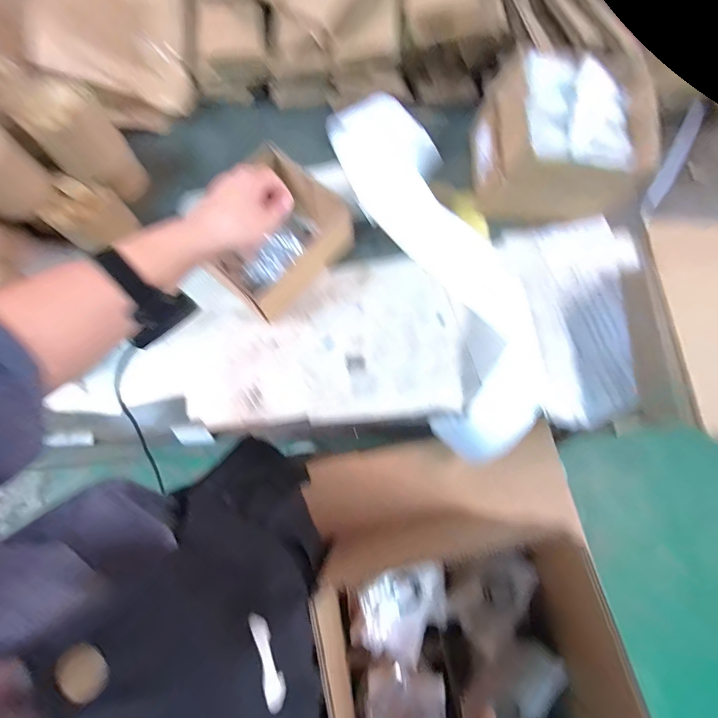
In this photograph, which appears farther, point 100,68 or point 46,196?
point 100,68

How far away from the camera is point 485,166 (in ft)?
1.799

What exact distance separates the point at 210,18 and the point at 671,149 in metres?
0.759

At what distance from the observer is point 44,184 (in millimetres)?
488

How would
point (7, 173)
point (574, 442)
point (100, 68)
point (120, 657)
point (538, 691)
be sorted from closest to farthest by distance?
point (120, 657) → point (538, 691) → point (7, 173) → point (100, 68) → point (574, 442)

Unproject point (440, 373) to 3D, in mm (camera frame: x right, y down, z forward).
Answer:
(115, 21, 538)

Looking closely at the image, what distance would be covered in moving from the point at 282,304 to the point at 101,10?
594 mm

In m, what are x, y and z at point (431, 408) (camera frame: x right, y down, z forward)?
(0.100, 0.069, 0.528)

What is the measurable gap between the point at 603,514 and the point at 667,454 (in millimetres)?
594

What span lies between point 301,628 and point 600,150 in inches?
24.69

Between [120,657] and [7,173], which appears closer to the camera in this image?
[120,657]

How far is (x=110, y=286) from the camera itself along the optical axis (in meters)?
0.323

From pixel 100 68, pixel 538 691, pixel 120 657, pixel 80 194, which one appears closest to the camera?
pixel 120 657

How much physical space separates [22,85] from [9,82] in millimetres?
14

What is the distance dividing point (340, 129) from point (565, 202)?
1.191 ft

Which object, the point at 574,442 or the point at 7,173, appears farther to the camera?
the point at 574,442

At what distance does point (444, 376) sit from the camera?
1.761ft

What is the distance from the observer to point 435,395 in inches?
20.88

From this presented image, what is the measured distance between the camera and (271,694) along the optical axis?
20.5 cm

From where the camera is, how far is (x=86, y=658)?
14.1cm

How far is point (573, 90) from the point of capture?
0.506 metres

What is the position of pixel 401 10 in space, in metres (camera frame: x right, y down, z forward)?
(0.062, -0.500, 0.547)

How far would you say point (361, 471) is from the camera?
2.317ft
